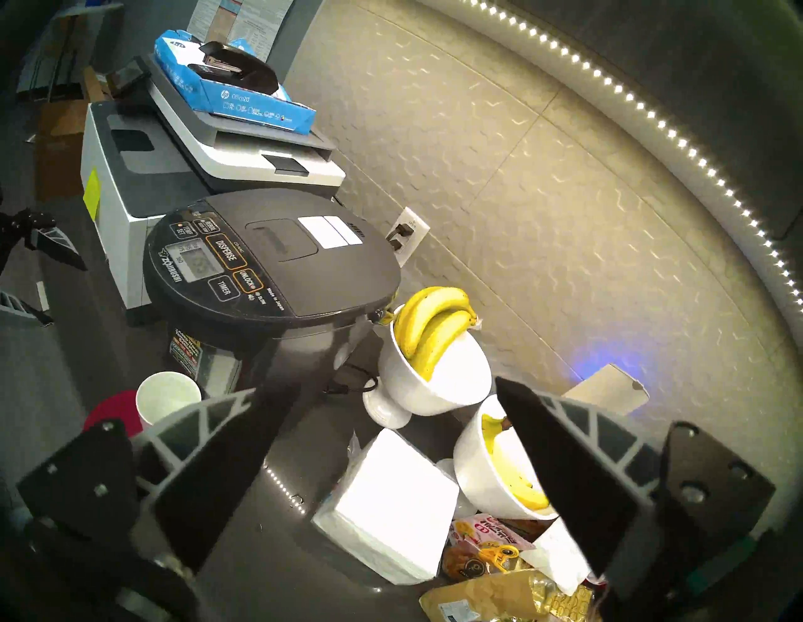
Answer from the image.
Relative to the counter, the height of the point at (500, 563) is 4.4 in.
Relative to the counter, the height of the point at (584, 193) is 21.3 in.
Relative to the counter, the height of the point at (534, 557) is 5.4 in.
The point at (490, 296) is 11.2 in above the counter.
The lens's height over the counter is 20.4 in.
